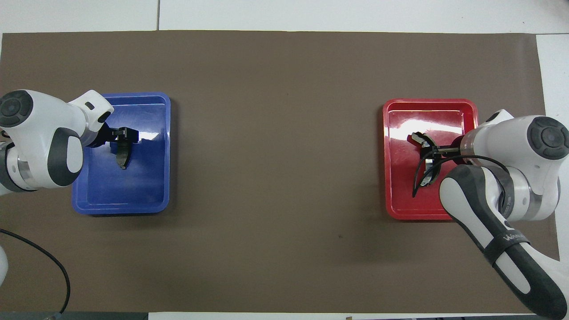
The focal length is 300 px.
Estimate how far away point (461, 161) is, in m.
0.658
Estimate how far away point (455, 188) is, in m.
0.512
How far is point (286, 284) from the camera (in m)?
0.817
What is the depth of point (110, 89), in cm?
88.3
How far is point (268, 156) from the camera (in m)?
0.858
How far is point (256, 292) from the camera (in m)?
0.815
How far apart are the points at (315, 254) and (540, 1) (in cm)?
100.7
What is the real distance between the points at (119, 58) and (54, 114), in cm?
41.0
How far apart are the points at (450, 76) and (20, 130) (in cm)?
101.6
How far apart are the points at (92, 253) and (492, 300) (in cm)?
108.6
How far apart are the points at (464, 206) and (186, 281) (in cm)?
69.1
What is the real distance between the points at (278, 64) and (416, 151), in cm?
46.5
